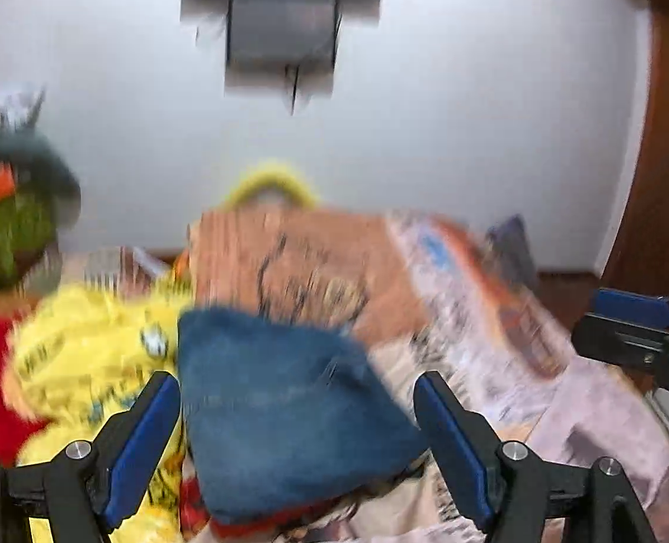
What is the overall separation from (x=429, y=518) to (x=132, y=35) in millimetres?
1649

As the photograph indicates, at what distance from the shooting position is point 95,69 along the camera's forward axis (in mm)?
1060

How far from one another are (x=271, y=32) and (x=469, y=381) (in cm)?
125.4

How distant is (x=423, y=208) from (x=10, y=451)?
166.8 cm

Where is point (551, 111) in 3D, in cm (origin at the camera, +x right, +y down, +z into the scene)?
(110.9, -80.4, 145.8)

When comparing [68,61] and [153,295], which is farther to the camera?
[68,61]

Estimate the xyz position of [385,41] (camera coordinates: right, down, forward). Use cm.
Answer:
(22.4, -91.5, 122.7)

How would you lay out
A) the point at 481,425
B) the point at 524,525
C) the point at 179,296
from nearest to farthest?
the point at 524,525 < the point at 481,425 < the point at 179,296

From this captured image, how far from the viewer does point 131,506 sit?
68 millimetres

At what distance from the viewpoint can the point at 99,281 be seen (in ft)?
2.60

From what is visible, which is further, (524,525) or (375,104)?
(375,104)

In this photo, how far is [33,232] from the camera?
1097 millimetres

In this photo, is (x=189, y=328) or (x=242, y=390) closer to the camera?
(x=242, y=390)

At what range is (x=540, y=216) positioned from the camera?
1.75 metres

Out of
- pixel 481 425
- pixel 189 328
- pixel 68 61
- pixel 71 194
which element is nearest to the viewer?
pixel 481 425

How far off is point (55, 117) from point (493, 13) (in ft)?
6.44

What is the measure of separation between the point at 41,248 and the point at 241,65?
1127mm

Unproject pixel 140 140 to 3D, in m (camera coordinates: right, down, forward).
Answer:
(-0.780, -0.547, 1.259)

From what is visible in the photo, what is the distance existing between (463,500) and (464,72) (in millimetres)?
1642

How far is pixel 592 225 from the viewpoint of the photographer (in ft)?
6.08

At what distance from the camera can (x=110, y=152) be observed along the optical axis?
4.097 feet

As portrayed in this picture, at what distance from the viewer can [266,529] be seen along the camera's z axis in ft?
1.04

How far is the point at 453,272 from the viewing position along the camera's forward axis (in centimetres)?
70.6
